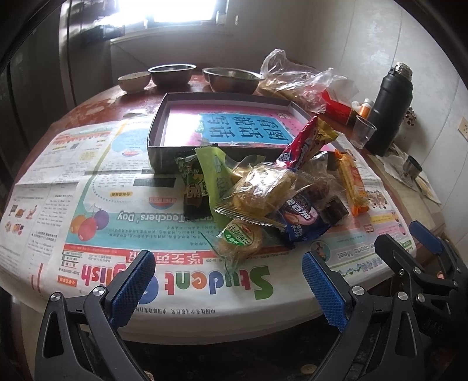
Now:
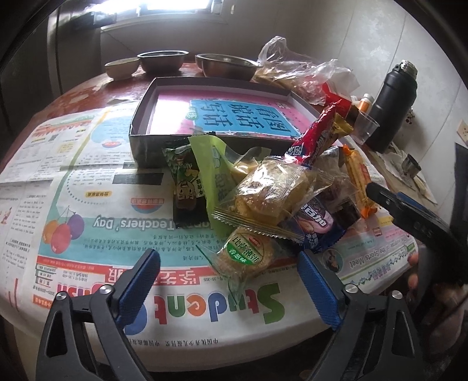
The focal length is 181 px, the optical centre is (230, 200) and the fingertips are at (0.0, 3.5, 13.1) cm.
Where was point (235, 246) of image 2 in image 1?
[230, 232]
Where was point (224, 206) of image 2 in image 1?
[223, 202]
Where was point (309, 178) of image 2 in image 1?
[292, 178]
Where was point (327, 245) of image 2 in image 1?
[314, 237]
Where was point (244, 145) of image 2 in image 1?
[242, 153]
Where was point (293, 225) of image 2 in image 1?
[279, 216]
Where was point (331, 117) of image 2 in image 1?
[313, 126]
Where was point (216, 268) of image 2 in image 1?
[216, 251]
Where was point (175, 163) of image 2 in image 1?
[185, 169]
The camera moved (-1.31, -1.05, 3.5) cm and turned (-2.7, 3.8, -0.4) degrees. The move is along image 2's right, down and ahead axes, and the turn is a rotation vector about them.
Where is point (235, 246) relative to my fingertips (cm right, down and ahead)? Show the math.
Same point in image 1: (230, 232)
Lens distortion: small
With the camera's turn undone = (230, 232) rotated by (2.7, -3.8, 0.4) degrees = (218, 223)
Parallax in y = 223 - 246 = -23 px
Pixels from centre = 223 - 200 = 23 px
Depth = (focal length * move down - pixels from centre * move ahead) / parallax = (181 * (-1.05) - 23 * 3.5) / (-23) = (-190.05 - 80.5) / (-23) = -270.55 / (-23) = 11.8 cm
Right of the camera = (x - centre x) * depth / focal length = (235 - 230) * 11.8 / 181 = 0.3 cm
Down from the camera = (y - centre y) * depth / focal length = (246 - 200) * 11.8 / 181 = 3.0 cm
From the fingertips = (right, down, depth) - fingertips = (0.3, 3.0, 11.8) - (0.0, 3.5, 13.1) = (0.3, -0.5, -1.3) cm
If I closed now, would that point be between the fingertips? yes
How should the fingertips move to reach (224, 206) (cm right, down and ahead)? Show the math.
Same point in image 1: (223, 202)
Lens distortion: small
With the camera's turn undone = (223, 202) rotated by (2.7, -3.8, 0.4) degrees = (211, 193)
Parallax in x = 211 - 224 = -13 px
Pixels from centre = 211 - 230 = -19 px
Depth = (focal length * move right - pixels from centre * move ahead) / parallax = (181 * (-1.31) - (-19) * 3.5) / (-13) = (-237.11 - (-66.5)) / (-13) = -170.61 / (-13) = 13.1 cm
Right of the camera = (x - centre x) * depth / focal length = (224 - 230) * 13.1 / 181 = -0.4 cm
Down from the camera = (y - centre y) * depth / focal length = (206 - 200) * 13.1 / 181 = 0.4 cm
From the fingertips = (right, down, depth) - fingertips = (-0.4, 0.4, 13.1) - (0.0, 3.5, 13.1) = (-0.4, -3.1, 0.0) cm
If I closed now, would that point be between the fingertips? no
